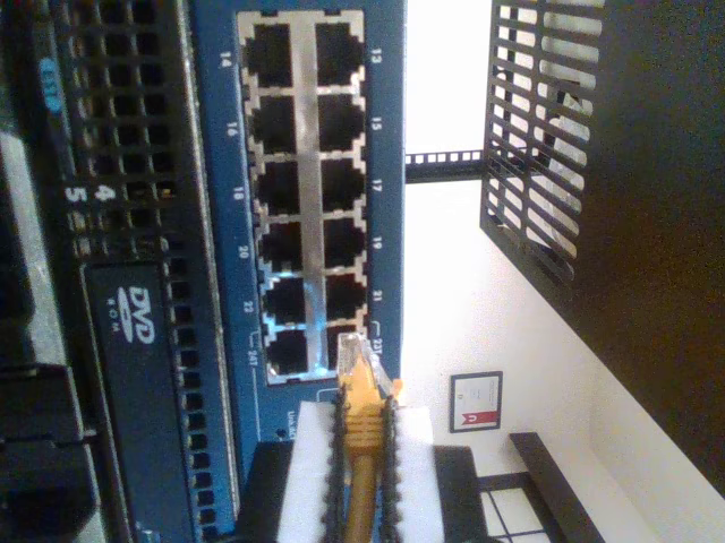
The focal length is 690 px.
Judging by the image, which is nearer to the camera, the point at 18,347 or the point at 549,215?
the point at 18,347

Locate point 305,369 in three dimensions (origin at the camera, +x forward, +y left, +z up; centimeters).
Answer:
(17.4, 1.7, -2.5)

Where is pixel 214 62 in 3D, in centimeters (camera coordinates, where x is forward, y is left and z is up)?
(14.2, 3.2, 4.2)

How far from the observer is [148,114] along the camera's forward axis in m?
0.135

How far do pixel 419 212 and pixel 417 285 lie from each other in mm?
598

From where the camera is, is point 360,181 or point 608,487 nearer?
point 360,181

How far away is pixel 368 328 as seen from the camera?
173 millimetres

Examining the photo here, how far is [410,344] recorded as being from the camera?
470.6 cm

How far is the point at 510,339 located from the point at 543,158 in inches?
172.76

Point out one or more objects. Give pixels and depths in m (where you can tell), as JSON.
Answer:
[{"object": "cable", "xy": [364, 451]}, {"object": "DVD drive", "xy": [143, 375], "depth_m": 0.155}]

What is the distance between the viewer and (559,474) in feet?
15.746

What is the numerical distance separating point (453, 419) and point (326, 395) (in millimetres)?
5084

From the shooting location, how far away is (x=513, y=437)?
5.200 m

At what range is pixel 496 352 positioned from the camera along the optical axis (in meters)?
4.780

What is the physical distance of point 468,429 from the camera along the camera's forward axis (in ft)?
16.954

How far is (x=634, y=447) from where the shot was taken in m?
4.321

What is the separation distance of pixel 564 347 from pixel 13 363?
4.896 meters

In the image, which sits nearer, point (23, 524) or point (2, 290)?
point (2, 290)
